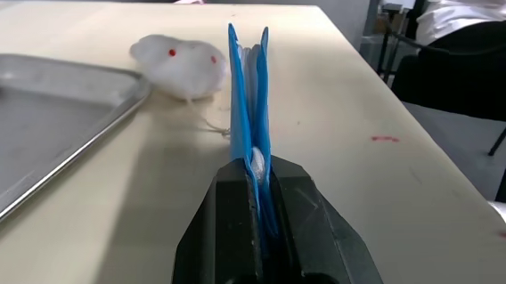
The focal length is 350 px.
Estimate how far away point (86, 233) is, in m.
0.177
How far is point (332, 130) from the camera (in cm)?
26.7
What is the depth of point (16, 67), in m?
0.341
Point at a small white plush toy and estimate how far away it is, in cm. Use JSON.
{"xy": [188, 68], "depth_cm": 28.0}
